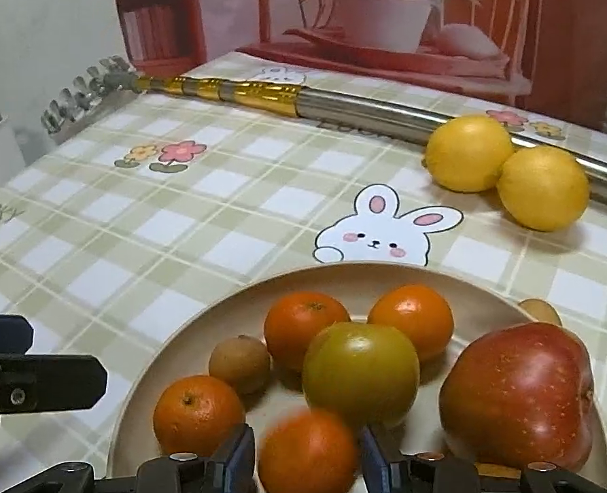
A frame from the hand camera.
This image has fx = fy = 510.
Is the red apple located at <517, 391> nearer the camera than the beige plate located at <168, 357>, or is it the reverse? the red apple
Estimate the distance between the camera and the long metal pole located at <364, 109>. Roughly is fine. 419 millimeters
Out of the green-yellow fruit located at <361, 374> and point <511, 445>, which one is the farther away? the green-yellow fruit located at <361, 374>
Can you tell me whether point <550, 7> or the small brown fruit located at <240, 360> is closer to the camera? the small brown fruit located at <240, 360>
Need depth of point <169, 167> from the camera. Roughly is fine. 412 millimeters
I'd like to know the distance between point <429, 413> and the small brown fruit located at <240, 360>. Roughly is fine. 85 millimeters
